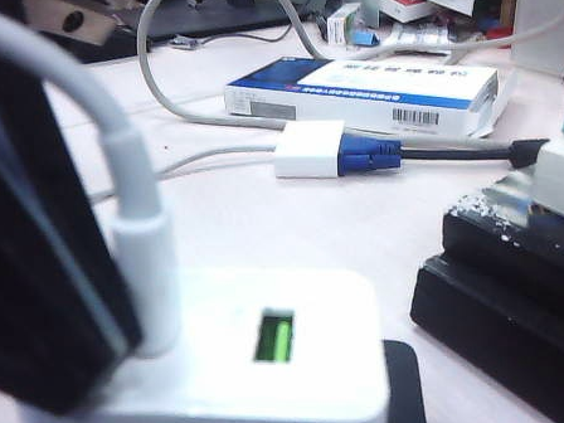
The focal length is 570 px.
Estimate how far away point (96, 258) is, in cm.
6.1
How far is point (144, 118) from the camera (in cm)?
46.8
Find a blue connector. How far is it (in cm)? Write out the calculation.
Pixel: (360, 154)
Opposite edges: (338, 154), (399, 154)
Apparent size = 399 - 338 = 61 px
Physical size ≈ 3.7 cm
Depth = focal length × physical size / apparent size = 570 × 3.7 / 61 = 34.6 cm
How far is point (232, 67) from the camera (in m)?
0.59
